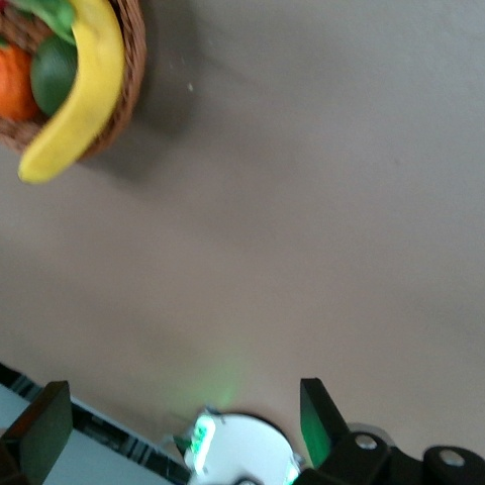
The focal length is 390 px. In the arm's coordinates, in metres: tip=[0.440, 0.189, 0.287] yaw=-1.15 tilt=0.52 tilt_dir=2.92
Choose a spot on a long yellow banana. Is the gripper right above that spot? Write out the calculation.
Long yellow banana: pixel (66, 135)
Going straight down, the gripper lands at: (288, 168)
Offset right in the image ≈ -0.183 m
Offset up in the image ≈ 0.046 m
Image right, in the arm's axes = (cos(yaw), sin(yaw)) = (cos(-1.15), sin(-1.15)) = (0.408, -0.913)
Image up, in the arm's axes = (-sin(yaw), cos(yaw)) = (0.913, 0.408)
Move = offset right × image right + offset up × image up = -0.183 × (0.408, -0.913) + 0.046 × (0.913, 0.408) = (-0.033, 0.186) m
Goal = tip + move = (0.440, 0.189) + (-0.033, 0.186) = (0.407, 0.375) m
Distance to move = √((-0.033)² + 0.186²) = 0.189 m
Lined up (within 0.02 m)? 0.189 ≥ 0.02, so no
